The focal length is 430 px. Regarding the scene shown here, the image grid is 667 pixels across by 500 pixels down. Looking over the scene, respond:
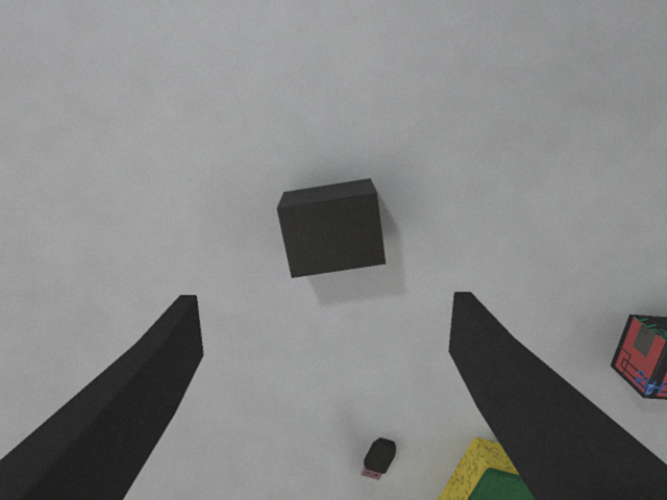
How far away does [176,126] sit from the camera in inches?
9.05

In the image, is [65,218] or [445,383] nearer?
[65,218]

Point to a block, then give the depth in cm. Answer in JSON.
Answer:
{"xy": [331, 228], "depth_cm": 21.4}

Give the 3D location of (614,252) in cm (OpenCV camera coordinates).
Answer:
(17.0, 0.2, 25.8)

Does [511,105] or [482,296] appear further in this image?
[482,296]

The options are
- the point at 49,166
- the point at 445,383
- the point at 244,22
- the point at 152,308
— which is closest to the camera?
the point at 244,22

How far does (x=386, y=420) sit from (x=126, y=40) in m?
0.281

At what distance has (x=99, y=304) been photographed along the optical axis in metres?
0.267

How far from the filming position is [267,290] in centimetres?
26.5

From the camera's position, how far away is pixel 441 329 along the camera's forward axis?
0.276m

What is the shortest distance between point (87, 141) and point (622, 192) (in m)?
0.302

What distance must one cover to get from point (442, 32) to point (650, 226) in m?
0.168

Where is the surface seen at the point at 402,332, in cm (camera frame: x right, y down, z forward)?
(4.5, 5.4, 27.7)

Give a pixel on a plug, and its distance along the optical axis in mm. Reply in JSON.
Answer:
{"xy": [378, 458], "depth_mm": 302}

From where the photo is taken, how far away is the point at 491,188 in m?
0.244

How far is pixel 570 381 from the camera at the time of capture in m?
0.292

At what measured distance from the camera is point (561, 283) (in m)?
0.266

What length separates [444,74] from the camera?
222mm

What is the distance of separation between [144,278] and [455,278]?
19.2 cm
